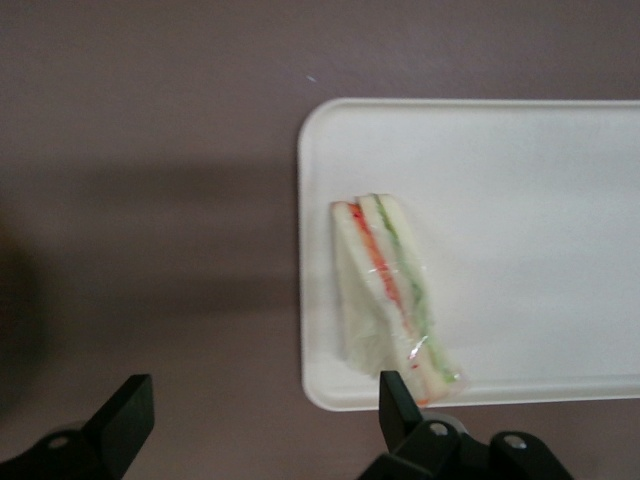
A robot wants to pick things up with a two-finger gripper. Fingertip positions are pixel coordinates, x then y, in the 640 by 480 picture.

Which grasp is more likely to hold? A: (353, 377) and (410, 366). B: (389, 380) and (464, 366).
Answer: B

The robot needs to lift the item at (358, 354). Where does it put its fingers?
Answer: [[357, 374], [474, 360]]

